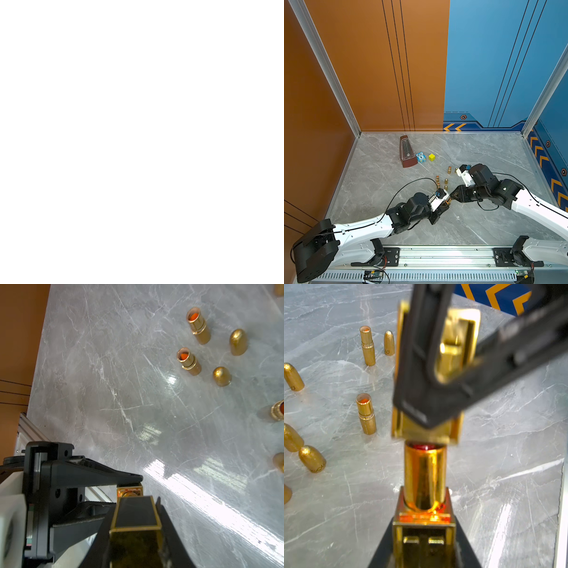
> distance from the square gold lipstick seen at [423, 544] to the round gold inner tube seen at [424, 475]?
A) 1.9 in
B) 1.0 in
B)
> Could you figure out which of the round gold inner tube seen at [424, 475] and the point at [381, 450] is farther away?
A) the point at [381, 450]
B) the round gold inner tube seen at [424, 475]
A)
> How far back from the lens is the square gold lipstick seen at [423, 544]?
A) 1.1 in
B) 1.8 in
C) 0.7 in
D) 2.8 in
D)
